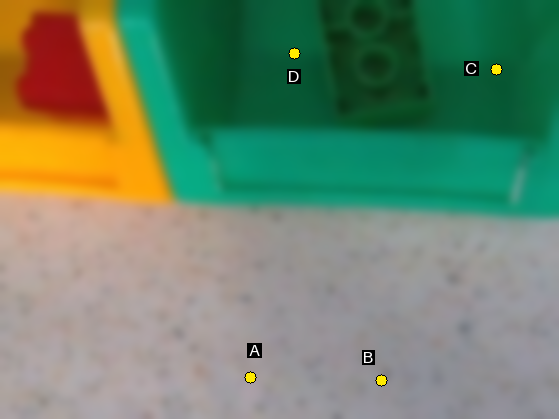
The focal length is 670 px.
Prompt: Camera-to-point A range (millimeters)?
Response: 240

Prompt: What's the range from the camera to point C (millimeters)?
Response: 225

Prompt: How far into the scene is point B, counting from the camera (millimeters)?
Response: 230

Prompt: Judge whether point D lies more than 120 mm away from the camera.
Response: yes

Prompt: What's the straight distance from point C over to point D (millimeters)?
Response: 70

